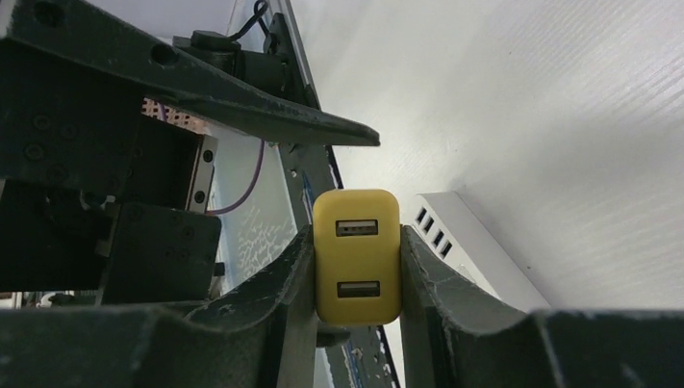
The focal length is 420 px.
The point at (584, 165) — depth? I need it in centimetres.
21.0 centimetres
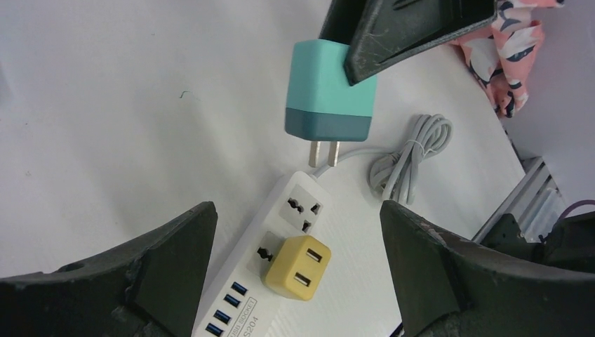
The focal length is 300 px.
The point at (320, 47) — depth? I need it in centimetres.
13.3 centimetres
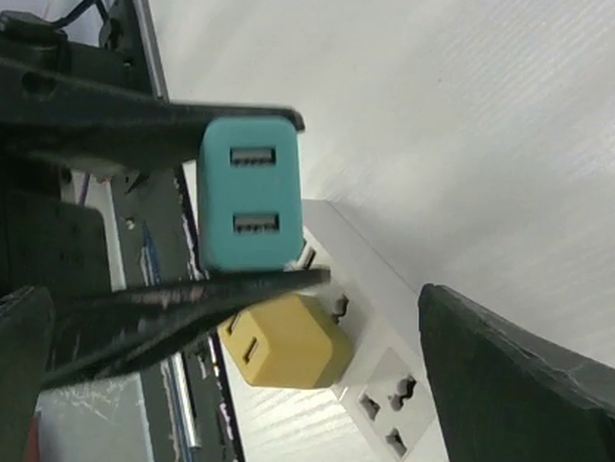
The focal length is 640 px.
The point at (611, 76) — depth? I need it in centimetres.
23.3 centimetres
